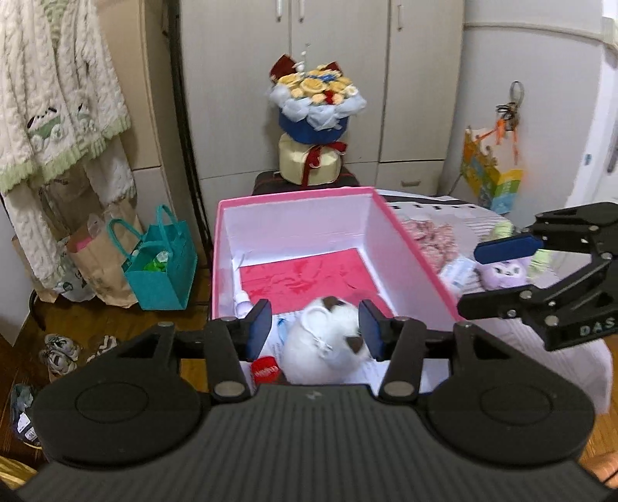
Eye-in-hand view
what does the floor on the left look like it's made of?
Looks like brown wood or a wood-look laminate.
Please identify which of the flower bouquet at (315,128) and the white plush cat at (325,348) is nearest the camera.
white plush cat
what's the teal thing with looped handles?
It's a tote-style carry bag.
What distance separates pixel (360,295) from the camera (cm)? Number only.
37.4
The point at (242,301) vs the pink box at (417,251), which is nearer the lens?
pink box
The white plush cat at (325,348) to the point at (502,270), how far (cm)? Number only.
32.1
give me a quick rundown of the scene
Indoor room with an open pink box in front of the gripper, holding a round white object and a few smaller items. Behind it there's a bouquet and tall pale cabinets, with a cluttered table on the right. On the left there are clothes hanging up, some bags and shoes on the floor.
